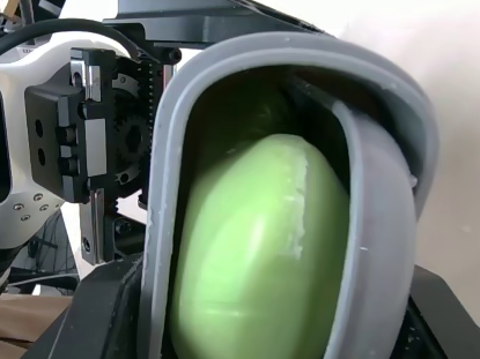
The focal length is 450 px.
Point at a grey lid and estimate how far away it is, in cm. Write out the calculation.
Position in the image: (379, 257)
Endpoints: (147, 225), (414, 246)
Apparent size = √((414 − 147)² + (246 − 225)²) = 268 px
Real size ≈ 3.8 cm
Depth = focal length × real size / apparent size = 450 × 3.8 / 268 = 6.4 cm
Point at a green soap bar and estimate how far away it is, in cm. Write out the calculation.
Position in the image: (264, 238)
Endpoints: (177, 267), (338, 290)
Apparent size = √((338 − 177)² + (290 − 267)²) = 163 px
Real size ≈ 2.3 cm
Depth = focal length × real size / apparent size = 450 × 2.3 / 163 = 6.3 cm
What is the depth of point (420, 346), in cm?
6.3
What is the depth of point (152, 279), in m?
0.069
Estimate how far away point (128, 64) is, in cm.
14.9
